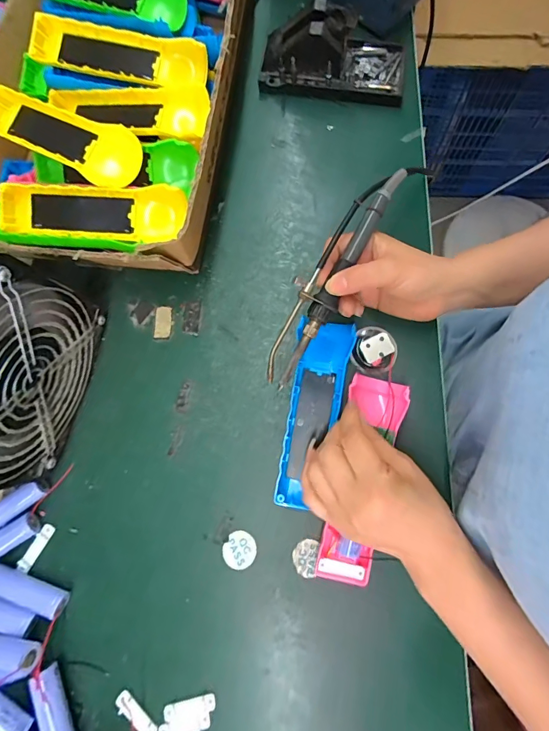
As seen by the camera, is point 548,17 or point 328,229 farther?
point 548,17

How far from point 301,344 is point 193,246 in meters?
0.128

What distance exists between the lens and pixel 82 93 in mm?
350

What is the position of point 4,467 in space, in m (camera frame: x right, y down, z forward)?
(-0.179, 0.059, 0.311)

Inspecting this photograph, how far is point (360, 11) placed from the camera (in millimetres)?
375

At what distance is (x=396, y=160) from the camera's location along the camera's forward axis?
38.6 cm

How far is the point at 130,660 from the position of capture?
37.1cm

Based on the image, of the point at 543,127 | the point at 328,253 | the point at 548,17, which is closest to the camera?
the point at 328,253

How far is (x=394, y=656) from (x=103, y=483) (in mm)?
270

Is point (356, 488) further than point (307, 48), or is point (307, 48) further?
point (307, 48)

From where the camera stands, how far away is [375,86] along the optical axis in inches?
15.06

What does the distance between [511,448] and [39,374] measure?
1.058 feet

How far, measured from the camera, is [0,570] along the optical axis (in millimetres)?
373

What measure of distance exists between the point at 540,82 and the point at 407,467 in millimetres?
843

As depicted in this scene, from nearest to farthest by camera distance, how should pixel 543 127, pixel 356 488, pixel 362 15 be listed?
pixel 356 488 → pixel 362 15 → pixel 543 127

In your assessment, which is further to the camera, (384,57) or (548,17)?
(548,17)

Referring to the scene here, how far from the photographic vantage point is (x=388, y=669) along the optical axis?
1.140ft

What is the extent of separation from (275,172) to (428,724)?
1.578ft

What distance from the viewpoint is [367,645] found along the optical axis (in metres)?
0.352

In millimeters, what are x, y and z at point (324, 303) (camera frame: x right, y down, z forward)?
(40, -54, 301)

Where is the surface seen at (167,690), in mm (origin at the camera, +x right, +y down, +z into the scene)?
(-75, 234, 369)

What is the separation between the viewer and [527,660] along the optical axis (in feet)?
0.877

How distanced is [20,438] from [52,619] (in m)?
0.146
